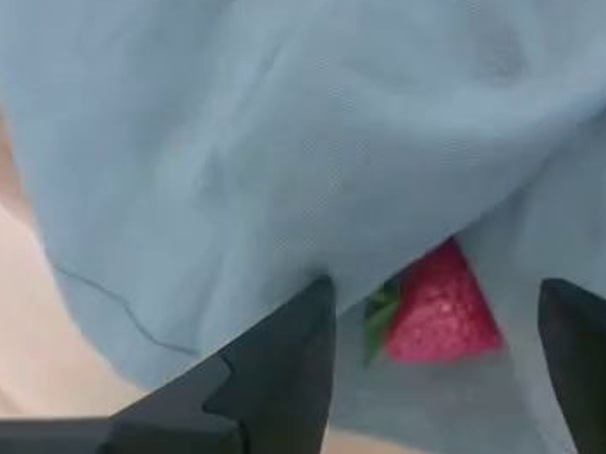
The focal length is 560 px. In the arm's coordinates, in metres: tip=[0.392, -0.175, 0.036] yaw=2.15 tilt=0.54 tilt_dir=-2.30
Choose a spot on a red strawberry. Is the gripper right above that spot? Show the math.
Red strawberry: at (434, 306)
Where the gripper would land: (444, 300)
Error right in the picture ≈ -0.002 m
Error up in the picture ≈ -0.001 m
Picture right, in the arm's axes = (cos(yaw), sin(yaw)) = (cos(2.15), sin(2.15)) = (-0.547, 0.837)
Picture up, in the arm's axes = (-sin(yaw), cos(yaw)) = (-0.837, -0.547)
Move = error right · picture right + error up · picture up = -0.002 · (-0.547, 0.837) + (-0.001) · (-0.837, -0.547) = (0.002, -0.001) m
Goal = tip + move = (0.392, -0.175) + (0.002, -0.001) = (0.394, -0.176) m
Length of the move = √(0.002² + (-0.001)²) = 0.002 m
Lined up (within 0.02 m)? 0.002 < 0.02, so yes
